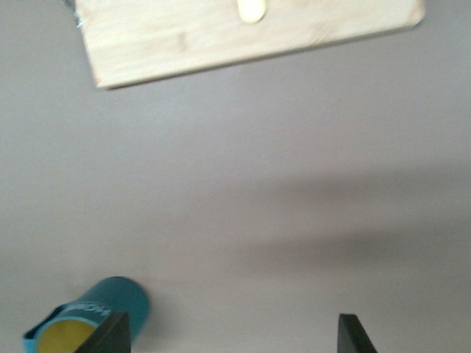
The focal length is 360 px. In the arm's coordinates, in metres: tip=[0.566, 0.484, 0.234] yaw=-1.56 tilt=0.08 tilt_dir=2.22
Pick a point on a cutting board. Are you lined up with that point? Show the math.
Cutting board: pixel (154, 25)
Spot straight below the gripper: (263, 211)
Offset right in the picture ~ -0.105 m
Offset up in the picture ~ 0.194 m
Picture right, in the arm's axes = (cos(yaw), sin(yaw)) = (cos(-1.56), sin(-1.56)) = (0.011, -1.000)
Picture up, in the arm's axes = (-sin(yaw), cos(yaw)) = (1.000, 0.011)
Move = offset right * picture right + offset up * picture up = -0.105 * (0.011, -1.000) + 0.194 * (1.000, 0.011) = (0.193, 0.107) m
Goal = tip + move = (0.566, 0.484) + (0.193, 0.107) = (0.759, 0.591) m
Length of the move = sqrt(0.193**2 + 0.107**2) = 0.221 m
Lined up (within 0.02 m)? 0.221 >= 0.02, so no
